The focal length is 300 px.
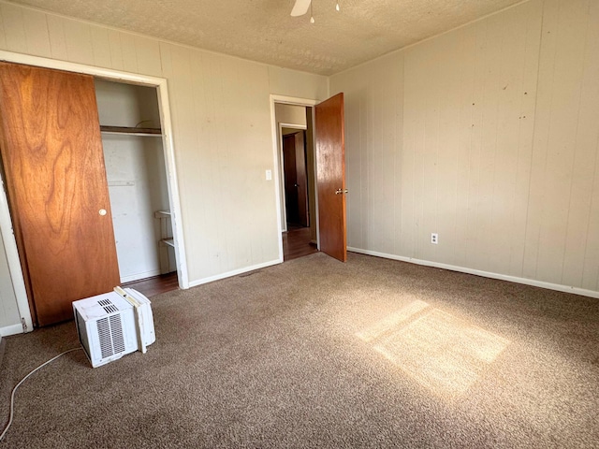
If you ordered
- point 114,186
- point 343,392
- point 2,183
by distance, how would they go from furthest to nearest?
point 114,186 → point 2,183 → point 343,392

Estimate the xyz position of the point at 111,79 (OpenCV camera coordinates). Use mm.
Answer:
(-1674, -1298, 2715)

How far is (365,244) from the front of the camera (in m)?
4.27

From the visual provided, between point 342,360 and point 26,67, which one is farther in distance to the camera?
point 26,67

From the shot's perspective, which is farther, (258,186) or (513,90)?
(258,186)

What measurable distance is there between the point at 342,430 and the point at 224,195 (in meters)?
2.67

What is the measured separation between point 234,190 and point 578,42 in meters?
3.34

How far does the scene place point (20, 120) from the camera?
2312 mm

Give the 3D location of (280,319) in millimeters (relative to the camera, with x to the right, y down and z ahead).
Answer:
(-155, 767, 2457)

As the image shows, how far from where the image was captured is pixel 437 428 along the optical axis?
136cm

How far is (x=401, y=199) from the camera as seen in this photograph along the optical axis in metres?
3.74

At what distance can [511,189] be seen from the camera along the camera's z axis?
9.41ft

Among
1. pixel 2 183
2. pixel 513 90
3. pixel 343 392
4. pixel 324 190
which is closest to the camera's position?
pixel 343 392

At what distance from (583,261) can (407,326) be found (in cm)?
168

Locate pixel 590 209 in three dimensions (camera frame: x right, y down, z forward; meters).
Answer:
(2.38, -0.13, 2.49)

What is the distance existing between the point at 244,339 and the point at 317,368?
2.05ft

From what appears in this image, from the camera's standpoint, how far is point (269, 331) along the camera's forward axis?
228 cm

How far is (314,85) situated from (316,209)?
1.72 metres

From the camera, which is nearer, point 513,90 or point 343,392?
point 343,392

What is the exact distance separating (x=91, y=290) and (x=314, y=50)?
3311 mm

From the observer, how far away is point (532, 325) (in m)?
2.18

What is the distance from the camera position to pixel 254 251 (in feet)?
12.5

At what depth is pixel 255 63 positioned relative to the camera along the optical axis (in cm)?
356
